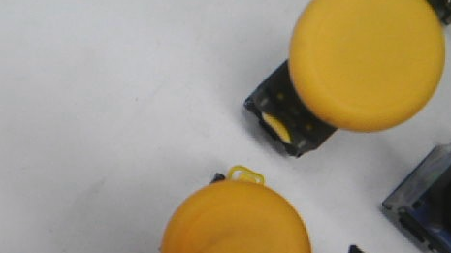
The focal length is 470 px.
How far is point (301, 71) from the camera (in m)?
0.119
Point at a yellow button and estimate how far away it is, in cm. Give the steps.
Location: (367, 46)
Endpoints: (289, 53), (444, 53)
Apparent size = 444 − 289 = 155 px
True size ≈ 3.8 cm
Depth = focal length × true size ÷ apparent size = 470 × 3.8 ÷ 155 = 11.5 cm
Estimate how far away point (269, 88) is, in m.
0.154
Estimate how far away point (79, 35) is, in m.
0.192
